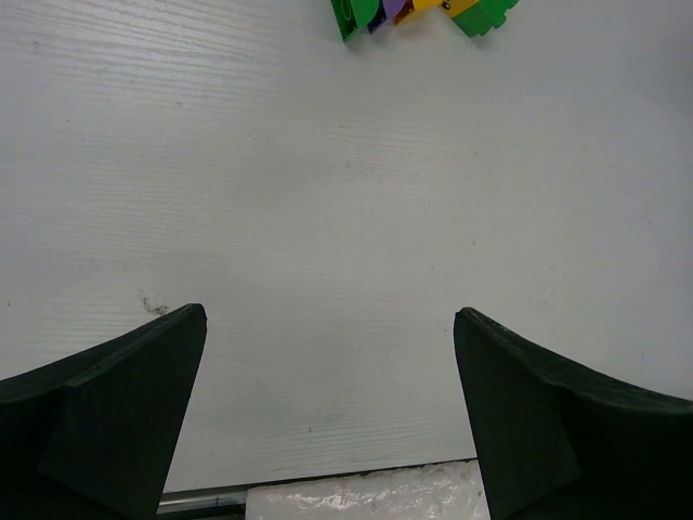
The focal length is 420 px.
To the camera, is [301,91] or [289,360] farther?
[289,360]

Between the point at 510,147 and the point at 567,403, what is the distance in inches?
11.35

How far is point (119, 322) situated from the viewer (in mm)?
269

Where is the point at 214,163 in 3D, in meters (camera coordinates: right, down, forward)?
(-0.080, -0.065, 0.266)

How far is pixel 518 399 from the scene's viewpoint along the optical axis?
0.095 metres

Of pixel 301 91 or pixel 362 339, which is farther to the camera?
pixel 362 339

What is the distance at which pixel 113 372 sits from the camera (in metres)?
0.090

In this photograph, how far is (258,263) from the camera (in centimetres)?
28.7

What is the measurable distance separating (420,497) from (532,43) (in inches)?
14.89

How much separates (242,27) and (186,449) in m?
0.282

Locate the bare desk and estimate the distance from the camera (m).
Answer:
[325, 195], 0.290 m

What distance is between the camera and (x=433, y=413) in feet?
1.158

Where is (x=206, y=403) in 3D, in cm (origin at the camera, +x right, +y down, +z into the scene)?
(-9.5, 9.6, 29.6)

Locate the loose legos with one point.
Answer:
(431, 3)

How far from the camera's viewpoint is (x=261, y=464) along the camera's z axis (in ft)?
1.042

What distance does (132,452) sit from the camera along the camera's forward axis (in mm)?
99

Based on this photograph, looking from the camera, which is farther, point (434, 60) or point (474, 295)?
point (474, 295)

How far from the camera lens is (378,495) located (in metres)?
0.353

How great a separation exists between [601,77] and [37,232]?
0.417m
